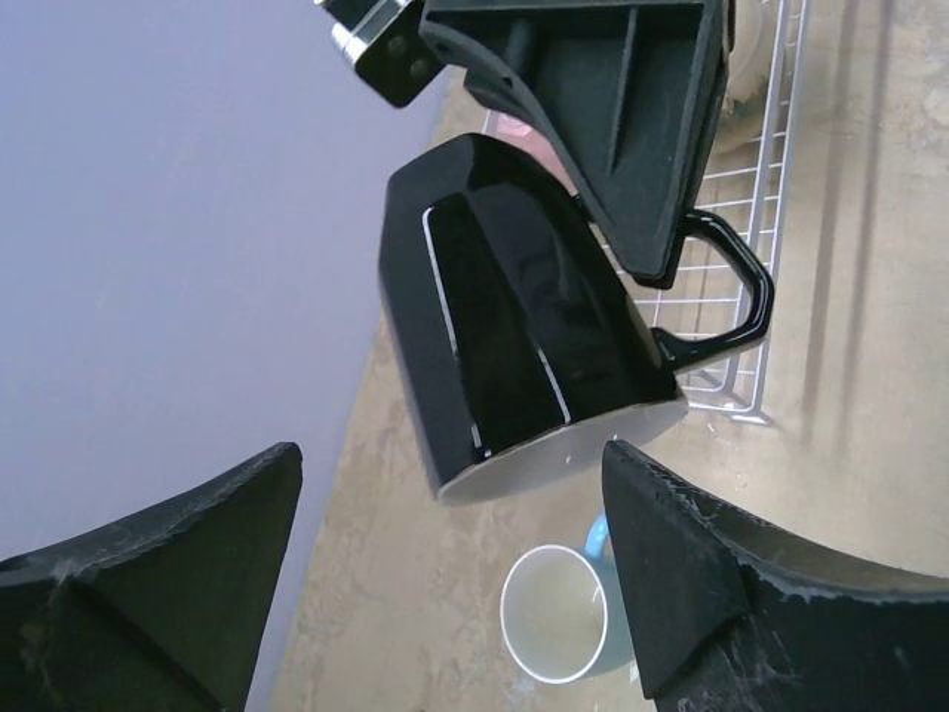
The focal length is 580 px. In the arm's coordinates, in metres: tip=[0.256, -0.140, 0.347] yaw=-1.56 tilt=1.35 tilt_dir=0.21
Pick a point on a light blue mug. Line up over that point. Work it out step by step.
Light blue mug: at (565, 629)
Going straight down, the gripper lands at: (468, 463)
Error right in the image ≈ -0.156 m, ignoring height (the point only appears right of the landing spot because of the viewpoint)
Error up in the image ≈ -0.039 m
Image right, in the arm's axes = (cos(yaw), sin(yaw)) = (cos(-1.56), sin(-1.56)) = (0.011, -1.000)
Image up, in the arm's axes = (-sin(yaw), cos(yaw)) = (1.000, 0.011)
Move = error right × image right + error up × image up = -0.156 × (0.011, -1.000) + (-0.039) × (1.000, 0.011) = (-0.041, 0.156) m
Target = tip + move = (0.256, -0.140) + (-0.041, 0.156) = (0.215, 0.016) m
Distance to move = √((-0.041)² + 0.156²) = 0.161 m
Lined up before the move (within 0.02 m)? 0.161 ≥ 0.02, so no
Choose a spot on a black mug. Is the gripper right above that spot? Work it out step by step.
Black mug: at (531, 364)
Going straight down, the gripper lands at: (468, 463)
Error right in the image ≈ 0.021 m
Error up in the image ≈ 0.024 m
Image right, in the arm's axes = (cos(yaw), sin(yaw)) = (cos(-1.56), sin(-1.56)) = (0.011, -1.000)
Image up, in the arm's axes = (-sin(yaw), cos(yaw)) = (1.000, 0.011)
Move = error right × image right + error up × image up = 0.021 × (0.011, -1.000) + 0.024 × (1.000, 0.011) = (0.024, -0.021) m
Target = tip + move = (0.256, -0.140) + (0.024, -0.021) = (0.280, -0.161) m
Distance to move = √(0.024² + (-0.021)²) = 0.032 m
Lined up (within 0.02 m)? 0.032 ≥ 0.02, so no
